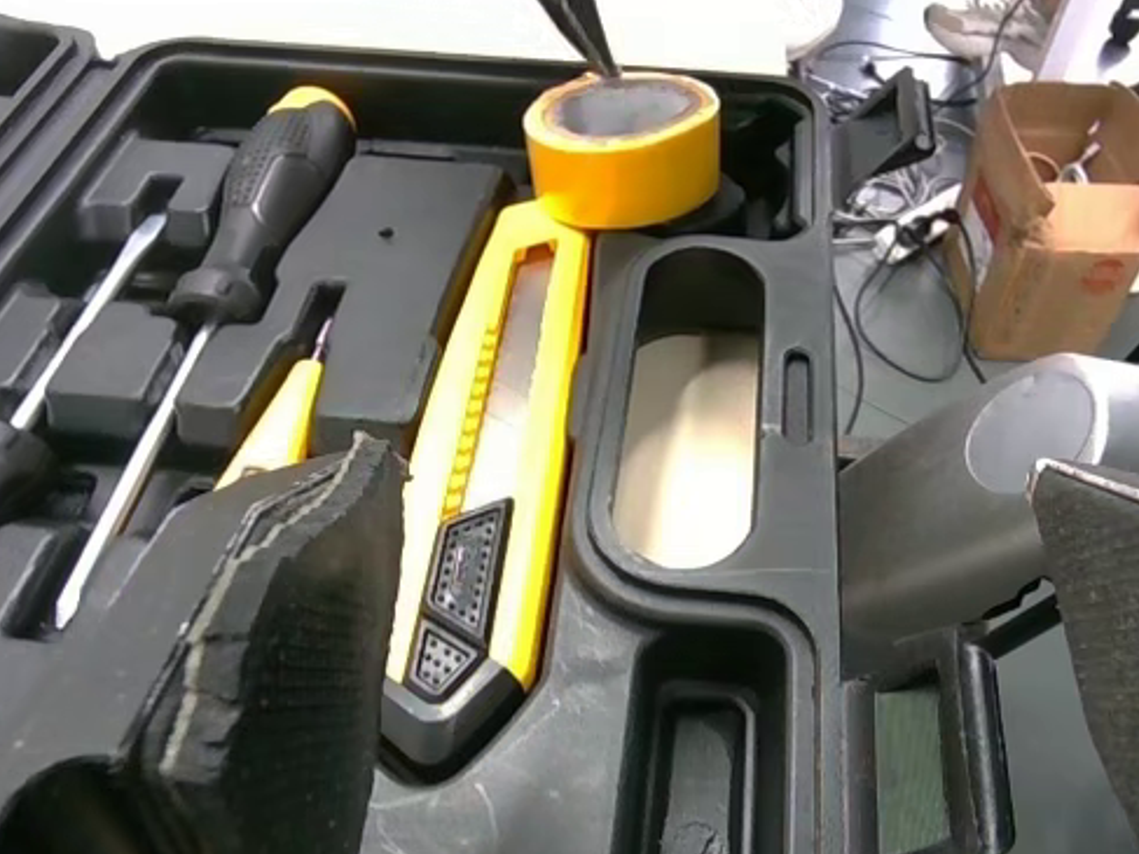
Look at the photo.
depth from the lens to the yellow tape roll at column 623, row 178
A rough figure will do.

about 21 cm

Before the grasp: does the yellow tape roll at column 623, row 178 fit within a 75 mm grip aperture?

yes

